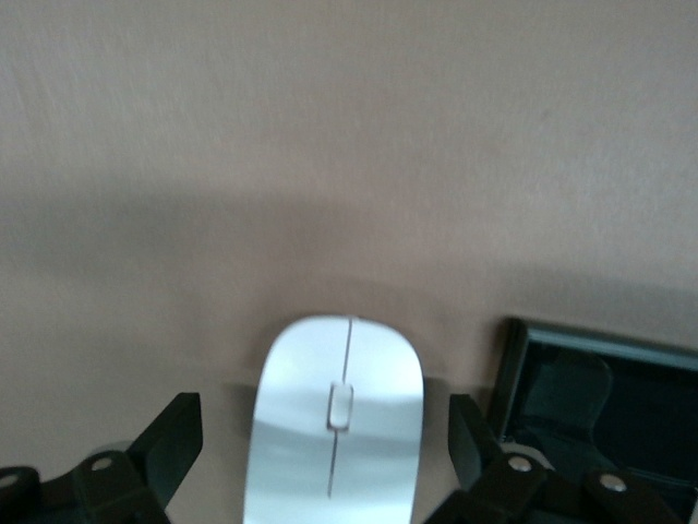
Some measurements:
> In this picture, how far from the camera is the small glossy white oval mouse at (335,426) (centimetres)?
about 13.2 cm
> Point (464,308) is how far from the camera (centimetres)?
about 14.7 cm
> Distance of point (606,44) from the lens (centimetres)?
about 13.4 cm
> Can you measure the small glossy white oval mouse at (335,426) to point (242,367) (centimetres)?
about 4.3 cm
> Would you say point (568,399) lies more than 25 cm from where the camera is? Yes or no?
no
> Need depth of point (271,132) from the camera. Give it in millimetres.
about 143 mm
